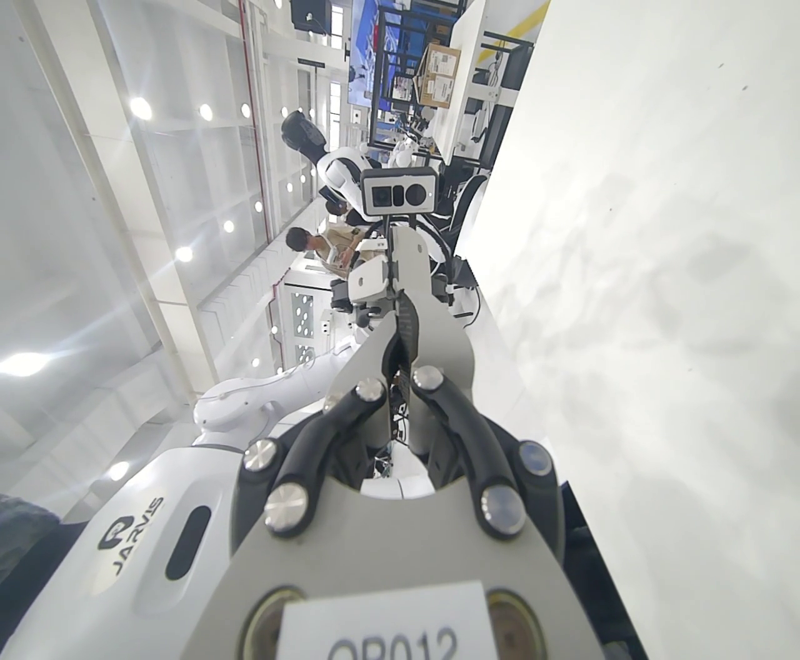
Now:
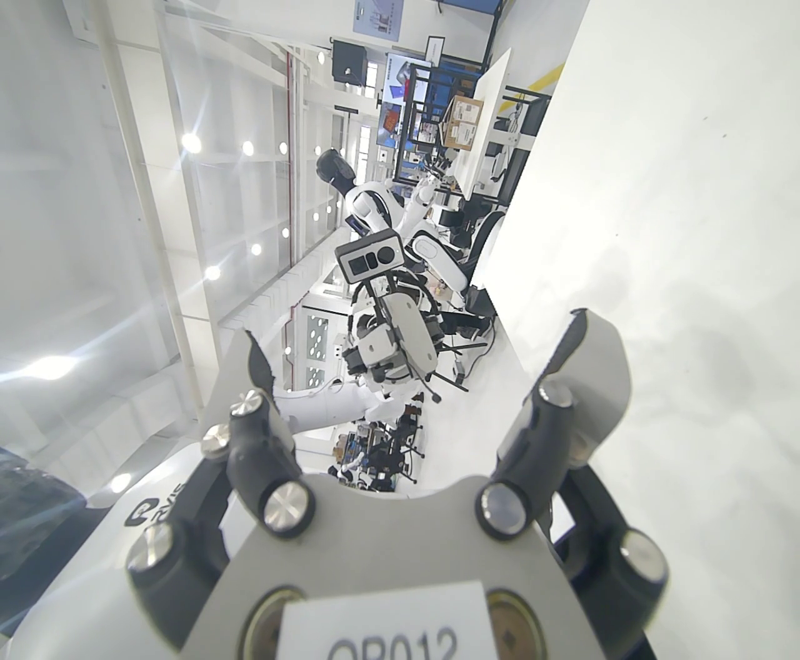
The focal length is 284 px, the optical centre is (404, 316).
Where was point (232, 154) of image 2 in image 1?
[189, 120]
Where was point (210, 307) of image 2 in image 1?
[186, 290]
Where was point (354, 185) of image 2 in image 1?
[325, 152]
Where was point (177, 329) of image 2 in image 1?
[153, 315]
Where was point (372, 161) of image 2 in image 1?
[345, 123]
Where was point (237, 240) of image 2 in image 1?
[206, 218]
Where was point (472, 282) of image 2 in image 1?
[456, 252]
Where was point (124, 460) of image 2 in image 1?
[118, 449]
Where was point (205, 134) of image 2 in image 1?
[155, 96]
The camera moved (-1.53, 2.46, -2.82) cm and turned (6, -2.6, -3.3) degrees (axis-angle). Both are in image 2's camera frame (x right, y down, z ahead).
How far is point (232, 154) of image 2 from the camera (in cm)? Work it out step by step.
Same point in image 1: (189, 120)
Lens distortion: too large to triangulate
Depth by eye ≈ 440.4 cm
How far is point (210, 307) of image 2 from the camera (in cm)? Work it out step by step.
Same point in image 1: (186, 290)
Lens distortion: small
Without the rotation = (186, 290) rotated by (-6, 2.6, 3.3) degrees = (208, 309)
Shift in x = 208 − 210 = -2 px, too small to triangulate
Depth by eye ≈ 420.4 cm
